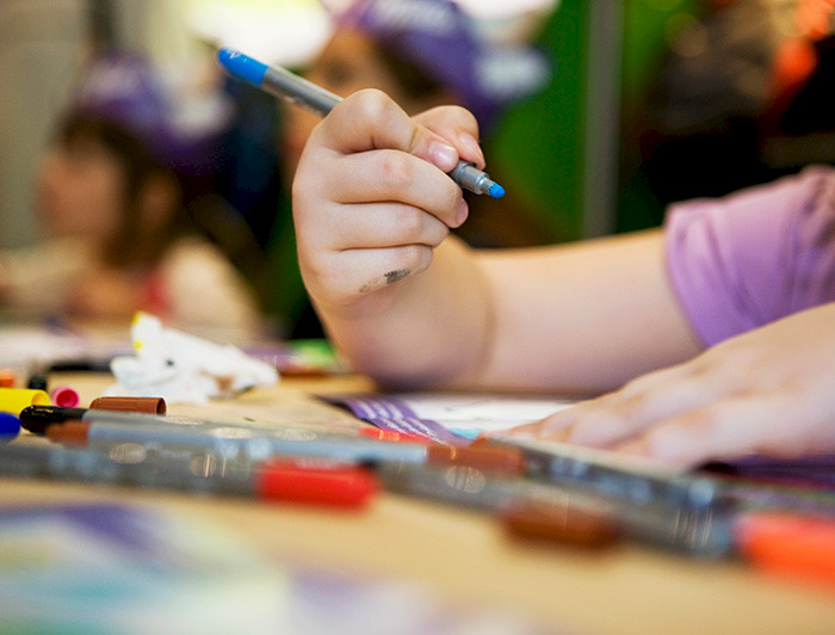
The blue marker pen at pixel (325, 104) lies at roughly 51 cm from the camera.
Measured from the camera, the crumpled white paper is 53 cm away.
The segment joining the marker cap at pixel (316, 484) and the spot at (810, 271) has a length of 34 cm.
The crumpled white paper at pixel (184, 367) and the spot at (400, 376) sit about 12 cm from each other.
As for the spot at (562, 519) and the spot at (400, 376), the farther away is the spot at (400, 376).
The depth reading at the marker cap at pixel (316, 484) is 36 cm.
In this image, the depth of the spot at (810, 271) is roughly 60 cm.
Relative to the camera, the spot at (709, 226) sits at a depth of 66 cm.
